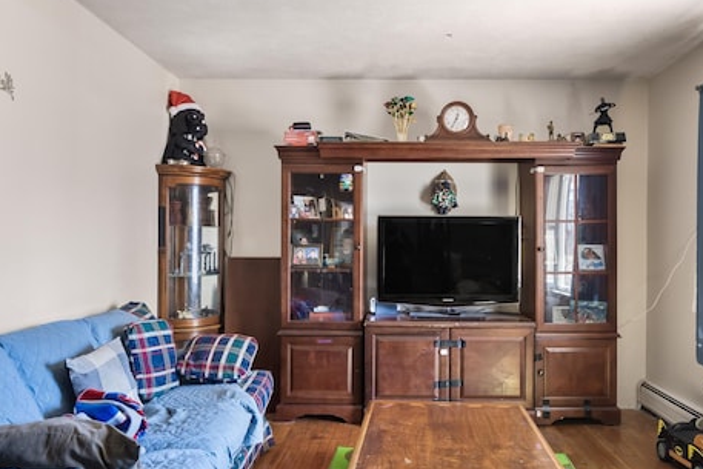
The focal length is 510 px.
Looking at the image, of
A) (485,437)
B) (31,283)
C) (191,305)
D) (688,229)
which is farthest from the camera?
(191,305)

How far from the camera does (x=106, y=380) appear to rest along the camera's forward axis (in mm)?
2241

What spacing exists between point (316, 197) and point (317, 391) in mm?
1349

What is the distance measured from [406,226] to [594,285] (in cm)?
138

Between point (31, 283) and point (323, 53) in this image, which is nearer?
point (31, 283)

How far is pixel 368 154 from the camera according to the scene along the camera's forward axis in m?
3.51

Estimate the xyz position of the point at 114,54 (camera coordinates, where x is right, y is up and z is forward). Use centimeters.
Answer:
(-141, 107, 321)

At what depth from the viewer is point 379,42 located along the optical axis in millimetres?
3210

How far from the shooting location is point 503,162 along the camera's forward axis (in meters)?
3.77

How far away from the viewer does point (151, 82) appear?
3668 mm

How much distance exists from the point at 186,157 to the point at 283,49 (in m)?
1.06

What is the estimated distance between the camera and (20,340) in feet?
6.98

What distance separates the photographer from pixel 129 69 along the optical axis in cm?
339

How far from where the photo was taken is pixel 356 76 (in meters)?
3.89

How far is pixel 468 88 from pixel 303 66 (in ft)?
4.08

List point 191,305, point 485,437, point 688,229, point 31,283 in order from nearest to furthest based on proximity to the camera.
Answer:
point 485,437 < point 31,283 < point 688,229 < point 191,305

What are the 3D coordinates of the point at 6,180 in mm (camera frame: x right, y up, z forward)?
(-1467, 228, 2323)

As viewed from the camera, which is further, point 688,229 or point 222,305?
point 222,305

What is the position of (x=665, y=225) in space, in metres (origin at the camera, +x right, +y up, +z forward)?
(2.20, 0.07, 3.42)

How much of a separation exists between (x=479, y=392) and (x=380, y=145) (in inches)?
70.5

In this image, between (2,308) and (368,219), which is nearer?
(2,308)

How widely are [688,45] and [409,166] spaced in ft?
6.43

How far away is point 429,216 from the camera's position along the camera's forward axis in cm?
372
